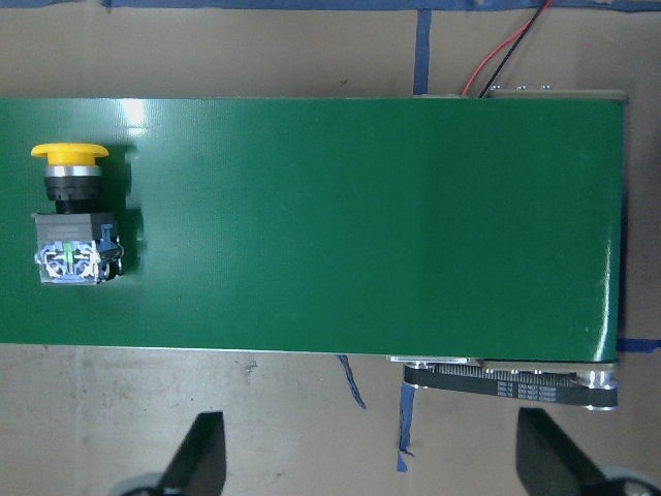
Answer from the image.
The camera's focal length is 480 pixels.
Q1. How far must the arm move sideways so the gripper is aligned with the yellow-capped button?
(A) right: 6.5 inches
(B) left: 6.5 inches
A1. B

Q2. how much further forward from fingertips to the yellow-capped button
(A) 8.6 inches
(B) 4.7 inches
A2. B

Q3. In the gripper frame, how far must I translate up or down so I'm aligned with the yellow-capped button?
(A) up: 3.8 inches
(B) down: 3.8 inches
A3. A

